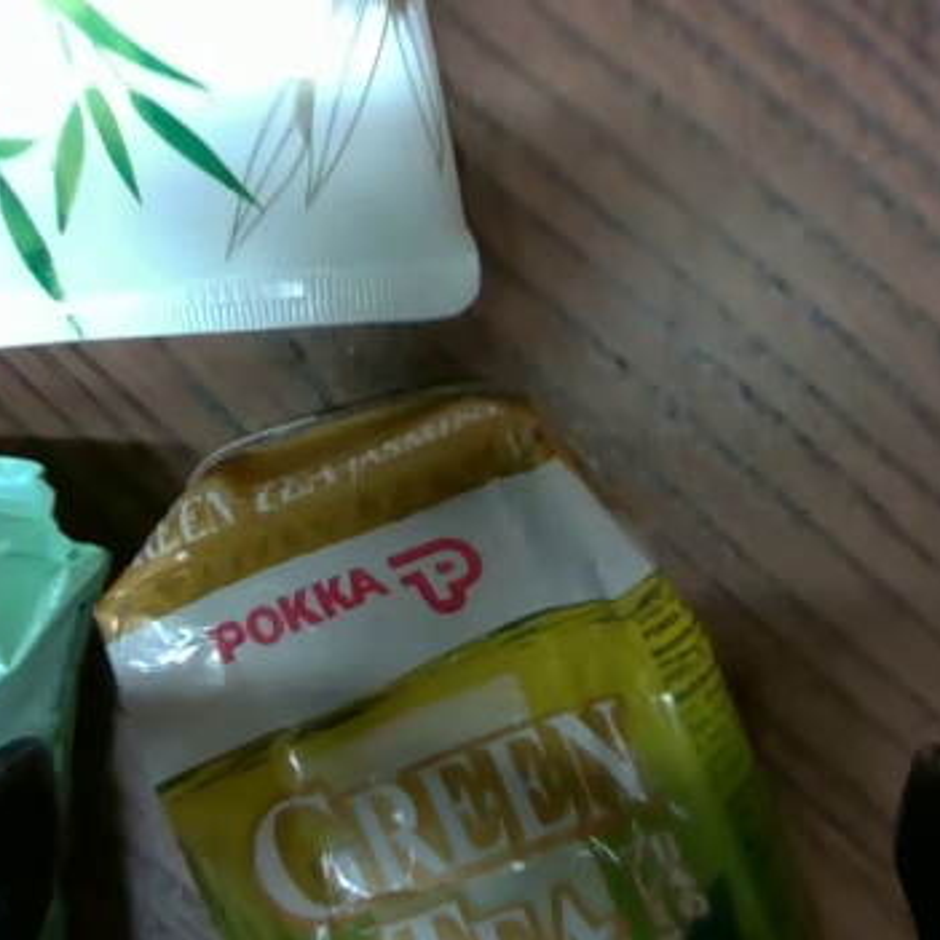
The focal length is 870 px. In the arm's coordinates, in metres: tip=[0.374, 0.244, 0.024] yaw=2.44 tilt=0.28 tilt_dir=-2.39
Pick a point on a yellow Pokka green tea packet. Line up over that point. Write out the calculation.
Yellow Pokka green tea packet: at (443, 745)
Where the gripper would land: (472, 796)
Offset right in the image ≈ -0.004 m
Offset up in the image ≈ 0.007 m
Image right, in the arm's axes = (cos(yaw), sin(yaw)) = (cos(2.44), sin(2.44)) = (-0.764, 0.645)
Image up, in the arm's axes = (-sin(yaw), cos(yaw)) = (-0.645, -0.764)
Move = offset right × image right + offset up × image up = -0.004 × (-0.764, 0.645) + 0.007 × (-0.645, -0.764) = (-0.001, -0.008) m
Goal = tip + move = (0.374, 0.244) + (-0.001, -0.008) = (0.373, 0.236) m
Distance to move = √((-0.001)² + (-0.008)²) = 0.008 m
Lined up to begin with (within 0.02 m)? 0.008 < 0.02, so yes
